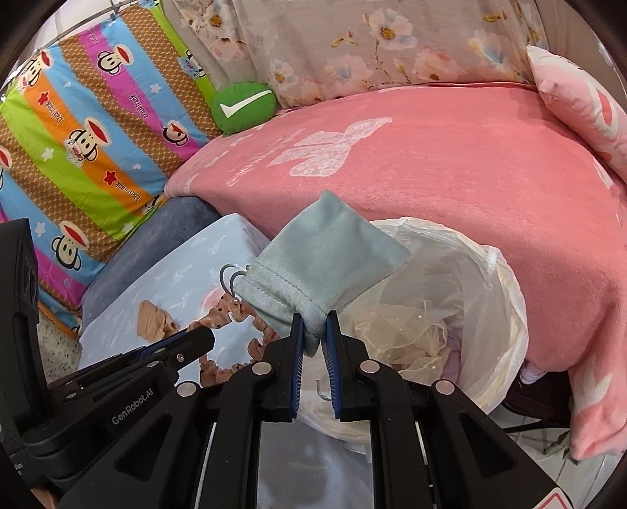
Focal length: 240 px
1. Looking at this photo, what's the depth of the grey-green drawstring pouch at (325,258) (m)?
0.136
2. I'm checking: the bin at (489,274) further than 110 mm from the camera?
Yes.
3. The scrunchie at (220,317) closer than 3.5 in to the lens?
No.
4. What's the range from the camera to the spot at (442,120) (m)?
0.381
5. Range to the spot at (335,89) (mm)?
846
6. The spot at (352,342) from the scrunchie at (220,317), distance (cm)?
10.2
